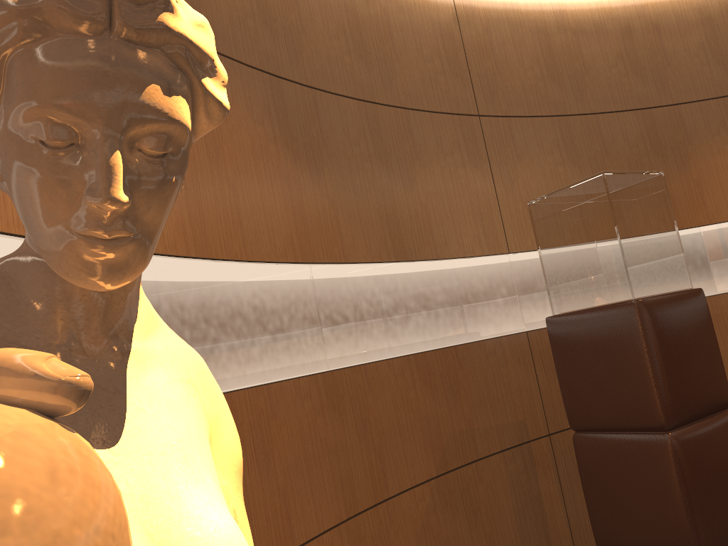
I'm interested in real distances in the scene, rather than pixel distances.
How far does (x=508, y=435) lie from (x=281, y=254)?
4.80 ft

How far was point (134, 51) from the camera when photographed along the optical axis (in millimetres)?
445

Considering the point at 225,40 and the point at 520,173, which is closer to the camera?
the point at 225,40

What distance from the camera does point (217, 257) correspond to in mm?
1952

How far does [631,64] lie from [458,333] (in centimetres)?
209

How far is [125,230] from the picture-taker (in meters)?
0.45

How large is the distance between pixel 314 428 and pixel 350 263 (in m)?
0.70

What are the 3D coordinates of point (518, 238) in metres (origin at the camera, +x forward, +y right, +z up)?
(3.27, 0.80, 0.18)

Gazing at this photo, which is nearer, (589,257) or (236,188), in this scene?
(236,188)

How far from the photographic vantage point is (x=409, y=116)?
9.92ft

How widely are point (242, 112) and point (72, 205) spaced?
6.14ft

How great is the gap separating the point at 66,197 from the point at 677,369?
2356 mm

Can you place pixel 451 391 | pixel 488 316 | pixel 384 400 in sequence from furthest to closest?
pixel 488 316 → pixel 451 391 → pixel 384 400

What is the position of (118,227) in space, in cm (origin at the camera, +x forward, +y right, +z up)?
(45, -17, 3)

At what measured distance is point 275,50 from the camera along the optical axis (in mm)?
2473

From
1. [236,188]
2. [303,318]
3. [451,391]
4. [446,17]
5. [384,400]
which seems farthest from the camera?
[446,17]

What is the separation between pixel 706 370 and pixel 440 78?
1832 mm

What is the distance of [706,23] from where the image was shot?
152 inches

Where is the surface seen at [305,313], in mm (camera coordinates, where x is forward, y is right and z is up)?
(2269, -211, -145)

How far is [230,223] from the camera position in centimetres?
204

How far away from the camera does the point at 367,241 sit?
8.67 ft

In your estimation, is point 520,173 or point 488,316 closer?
point 488,316

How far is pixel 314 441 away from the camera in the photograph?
2.15m
